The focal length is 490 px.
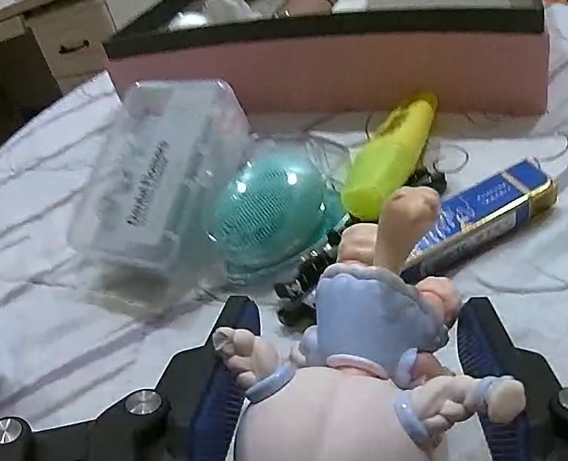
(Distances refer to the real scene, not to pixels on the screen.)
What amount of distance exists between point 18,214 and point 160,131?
0.139 metres

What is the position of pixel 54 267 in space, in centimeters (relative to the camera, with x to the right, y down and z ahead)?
(-11.7, 2.1, 22.9)

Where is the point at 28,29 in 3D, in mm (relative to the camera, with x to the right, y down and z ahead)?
(-714, -515, 1111)

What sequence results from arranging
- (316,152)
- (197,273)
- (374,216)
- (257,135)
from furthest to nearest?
(257,135), (316,152), (197,273), (374,216)

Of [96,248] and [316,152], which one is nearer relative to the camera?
[96,248]

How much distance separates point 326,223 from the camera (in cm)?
19.0

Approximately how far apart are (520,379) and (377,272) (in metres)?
0.039

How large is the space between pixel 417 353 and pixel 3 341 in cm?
19.2

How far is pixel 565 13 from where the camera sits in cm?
29.7

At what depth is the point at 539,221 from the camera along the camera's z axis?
0.561ft

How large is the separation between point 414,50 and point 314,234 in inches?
4.35

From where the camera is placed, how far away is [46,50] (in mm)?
1146

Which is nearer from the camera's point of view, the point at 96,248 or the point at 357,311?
the point at 357,311

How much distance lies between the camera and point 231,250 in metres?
0.187

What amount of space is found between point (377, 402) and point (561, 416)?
33 mm

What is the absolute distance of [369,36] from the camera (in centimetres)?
22.9

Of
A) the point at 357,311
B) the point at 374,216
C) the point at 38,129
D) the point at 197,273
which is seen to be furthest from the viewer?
the point at 38,129

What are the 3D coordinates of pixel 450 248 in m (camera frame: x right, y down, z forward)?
(0.059, 0.007, 0.167)

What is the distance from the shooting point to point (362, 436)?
7.9 cm

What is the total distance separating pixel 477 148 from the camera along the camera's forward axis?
0.701ft

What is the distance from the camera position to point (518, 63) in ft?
0.681

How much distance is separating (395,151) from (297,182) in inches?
1.60

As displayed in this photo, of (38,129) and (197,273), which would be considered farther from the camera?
(38,129)
